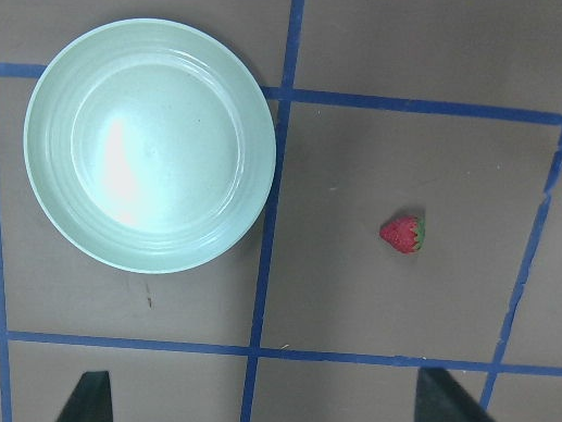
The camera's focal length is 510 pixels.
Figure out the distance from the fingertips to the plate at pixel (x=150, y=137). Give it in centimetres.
The fingertips are 30.0 cm from the plate at pixel (x=150, y=137).

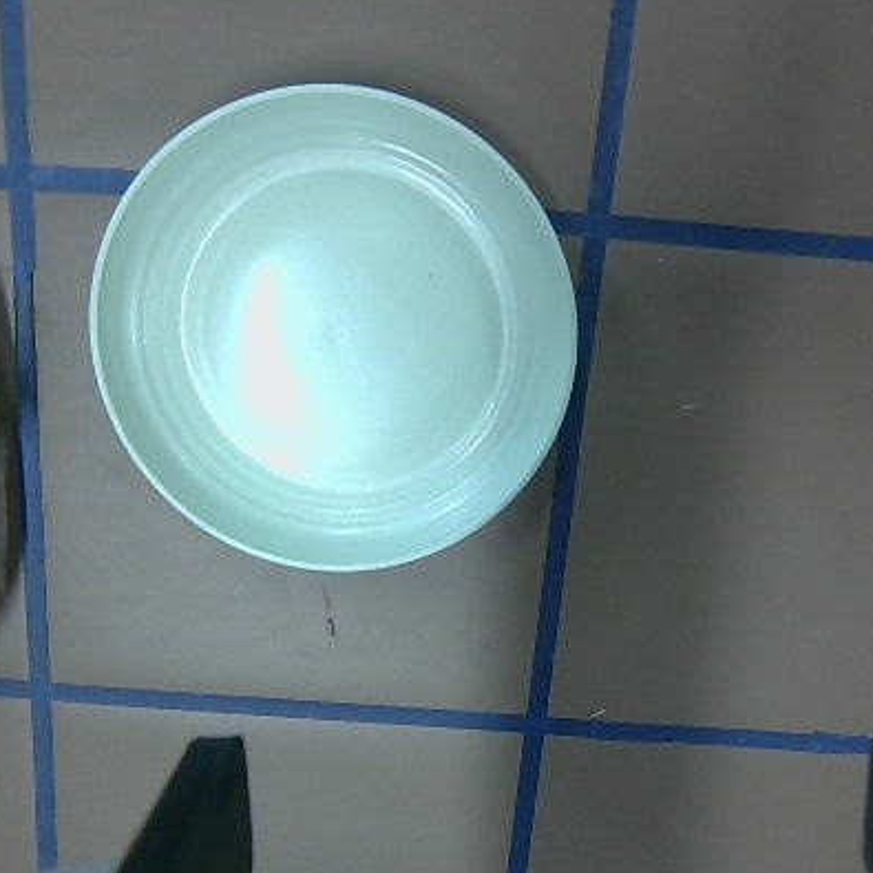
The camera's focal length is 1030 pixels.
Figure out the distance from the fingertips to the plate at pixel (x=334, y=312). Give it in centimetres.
The fingertips are 31.2 cm from the plate at pixel (x=334, y=312).

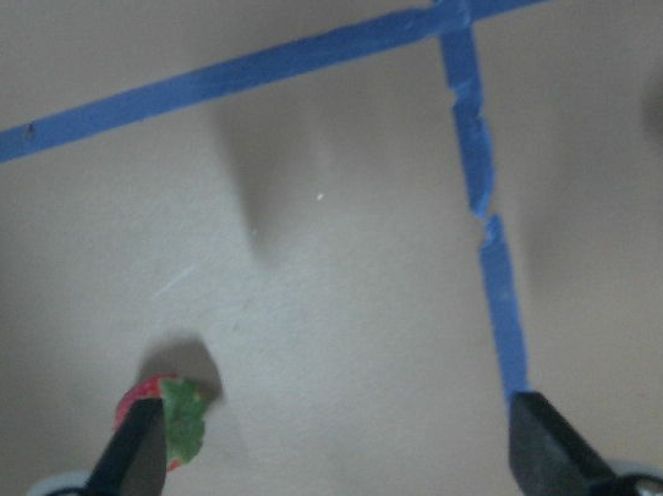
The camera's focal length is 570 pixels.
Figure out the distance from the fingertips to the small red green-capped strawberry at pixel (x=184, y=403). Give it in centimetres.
The fingertips are 5.9 cm from the small red green-capped strawberry at pixel (x=184, y=403).

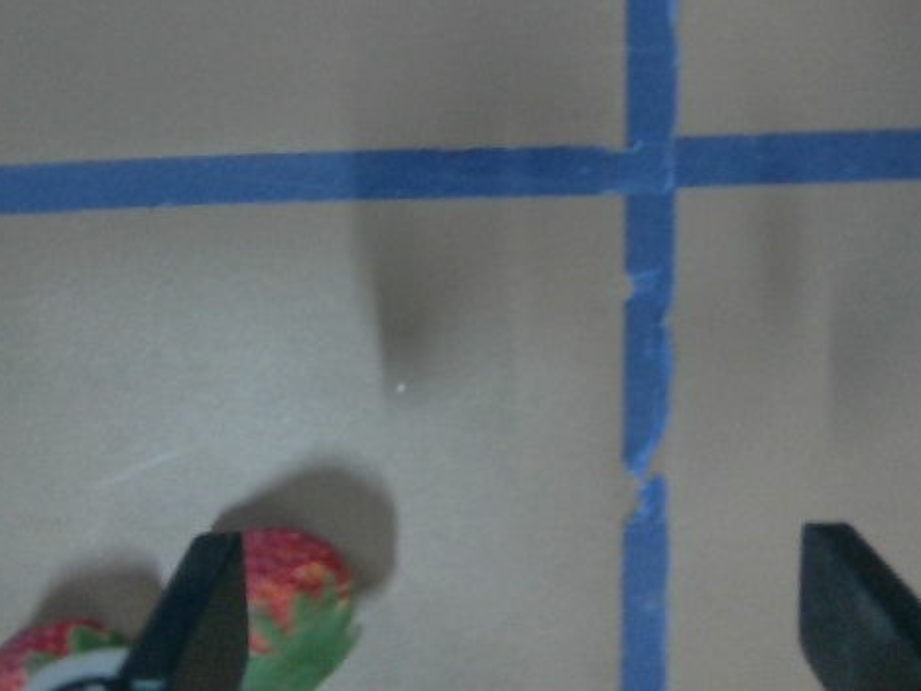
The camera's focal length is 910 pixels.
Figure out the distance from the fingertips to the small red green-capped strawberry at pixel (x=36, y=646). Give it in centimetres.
The fingertips are 10.0 cm from the small red green-capped strawberry at pixel (x=36, y=646).

